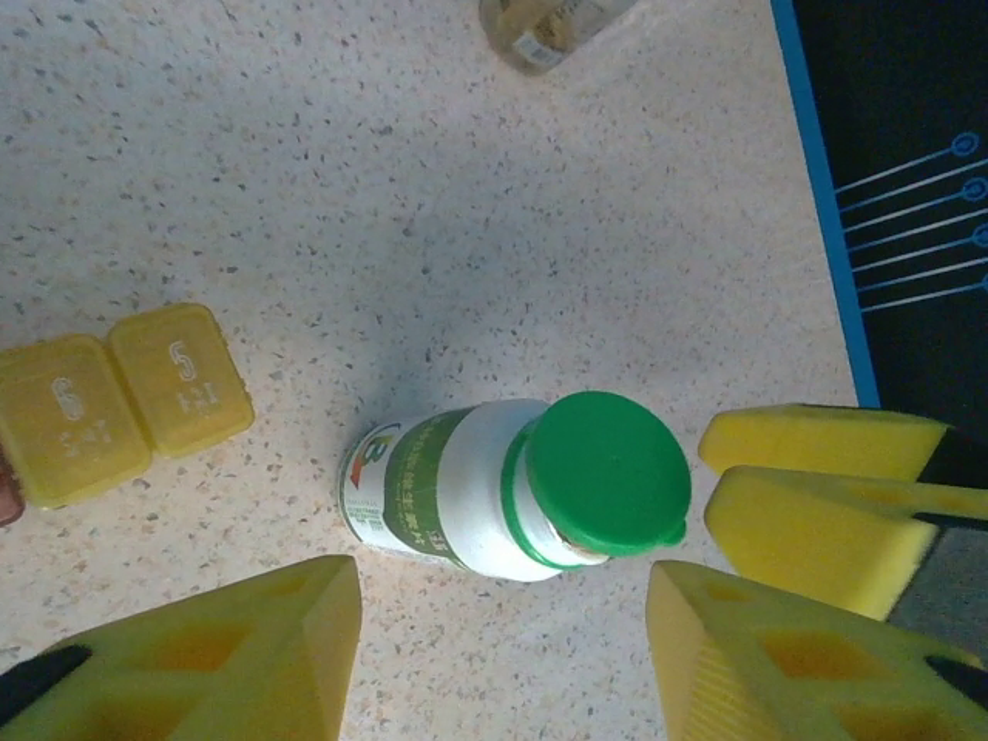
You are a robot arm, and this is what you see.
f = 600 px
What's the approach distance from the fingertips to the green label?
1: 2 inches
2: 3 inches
2
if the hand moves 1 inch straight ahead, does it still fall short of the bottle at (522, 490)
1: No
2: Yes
2
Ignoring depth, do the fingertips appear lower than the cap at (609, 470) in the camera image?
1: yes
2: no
1
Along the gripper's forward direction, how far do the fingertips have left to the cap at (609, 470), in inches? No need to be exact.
2 inches
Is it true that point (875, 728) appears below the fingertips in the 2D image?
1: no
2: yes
2
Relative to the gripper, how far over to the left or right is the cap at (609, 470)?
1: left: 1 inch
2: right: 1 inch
2
